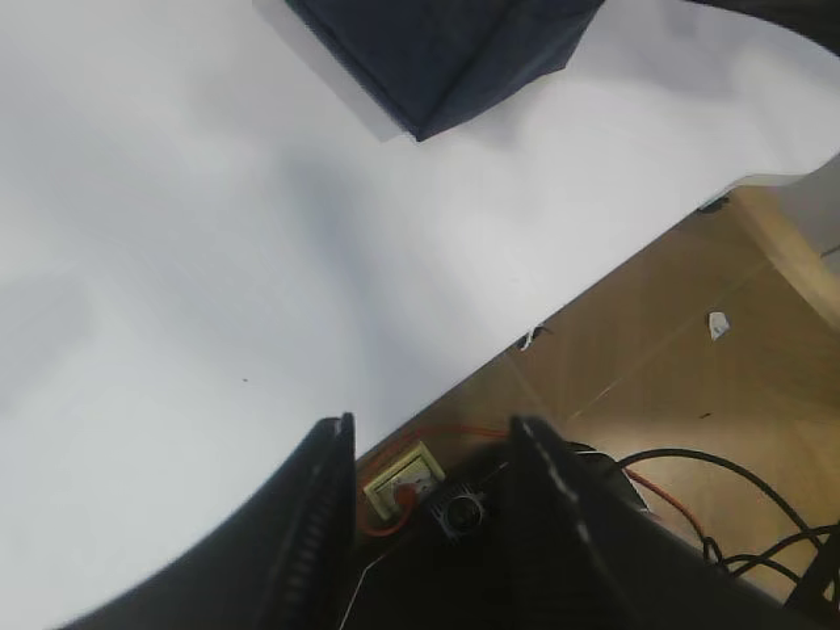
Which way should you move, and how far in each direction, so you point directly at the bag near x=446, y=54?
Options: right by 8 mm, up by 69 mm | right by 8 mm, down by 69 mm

right by 8 mm, up by 69 mm

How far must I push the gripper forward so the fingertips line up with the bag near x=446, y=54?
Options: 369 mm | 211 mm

211 mm

